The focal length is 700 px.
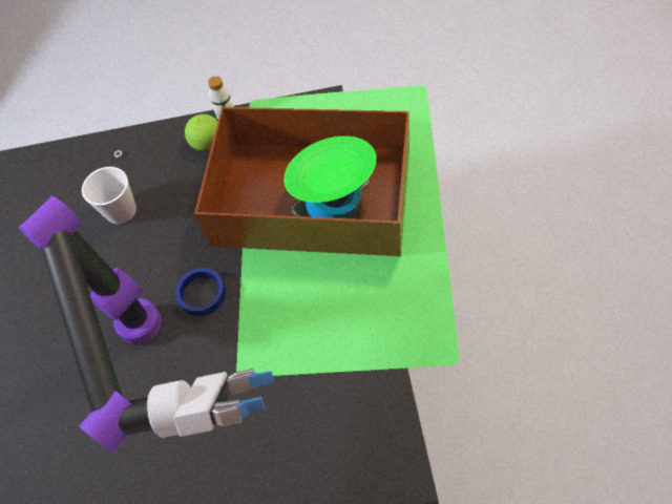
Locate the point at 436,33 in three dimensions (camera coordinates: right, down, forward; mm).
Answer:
(366, -799, 2570)

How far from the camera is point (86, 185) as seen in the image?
1.408 m

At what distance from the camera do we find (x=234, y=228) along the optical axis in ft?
4.374

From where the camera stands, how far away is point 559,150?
88.76 inches

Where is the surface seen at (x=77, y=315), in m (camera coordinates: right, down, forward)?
(-0.379, 0.093, 1.032)

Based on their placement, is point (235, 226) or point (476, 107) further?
point (476, 107)

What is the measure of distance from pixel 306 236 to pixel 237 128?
0.313m

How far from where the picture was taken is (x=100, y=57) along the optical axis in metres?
2.677

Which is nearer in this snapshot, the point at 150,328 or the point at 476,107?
the point at 150,328

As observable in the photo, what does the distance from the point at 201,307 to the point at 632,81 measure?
1.769 metres

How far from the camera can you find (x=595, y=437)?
1796 millimetres

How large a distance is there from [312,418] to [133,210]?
0.584 m

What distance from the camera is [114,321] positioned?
4.277ft

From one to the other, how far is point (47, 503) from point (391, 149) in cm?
92.5

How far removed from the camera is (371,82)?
2.479m

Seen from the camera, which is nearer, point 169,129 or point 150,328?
point 150,328

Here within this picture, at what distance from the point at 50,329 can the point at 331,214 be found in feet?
1.902

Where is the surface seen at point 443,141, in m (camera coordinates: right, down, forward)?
(0.354, -0.365, 2.318)

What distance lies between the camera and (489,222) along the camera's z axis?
2.146 metres

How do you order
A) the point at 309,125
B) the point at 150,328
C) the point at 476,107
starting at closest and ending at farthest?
the point at 150,328 < the point at 309,125 < the point at 476,107

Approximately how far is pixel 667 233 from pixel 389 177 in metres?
1.069

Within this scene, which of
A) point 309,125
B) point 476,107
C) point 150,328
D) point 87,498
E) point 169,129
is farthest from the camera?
point 476,107

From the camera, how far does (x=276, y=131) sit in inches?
58.04
